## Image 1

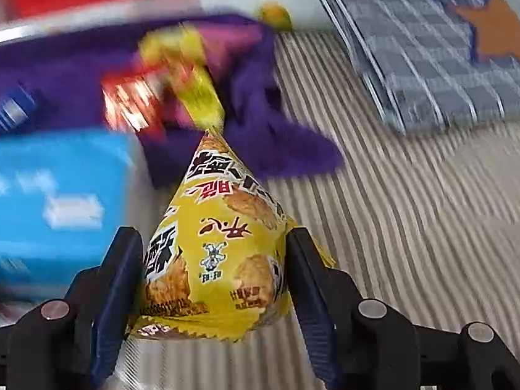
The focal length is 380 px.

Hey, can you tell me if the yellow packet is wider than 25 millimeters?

Yes.

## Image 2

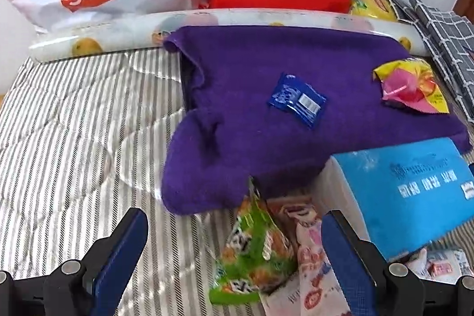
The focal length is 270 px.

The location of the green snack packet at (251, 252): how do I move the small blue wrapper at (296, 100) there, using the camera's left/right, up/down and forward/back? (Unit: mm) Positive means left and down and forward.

+52, +105, -119

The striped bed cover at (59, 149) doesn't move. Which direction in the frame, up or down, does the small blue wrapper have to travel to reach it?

down

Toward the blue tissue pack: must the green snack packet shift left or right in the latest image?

right

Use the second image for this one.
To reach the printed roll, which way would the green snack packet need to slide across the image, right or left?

left

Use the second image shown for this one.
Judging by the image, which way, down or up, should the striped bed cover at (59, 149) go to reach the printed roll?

up

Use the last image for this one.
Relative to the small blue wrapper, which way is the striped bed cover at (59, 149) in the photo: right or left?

left

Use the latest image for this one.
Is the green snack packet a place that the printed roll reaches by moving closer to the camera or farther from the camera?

closer

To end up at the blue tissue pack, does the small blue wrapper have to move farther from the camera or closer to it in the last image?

closer

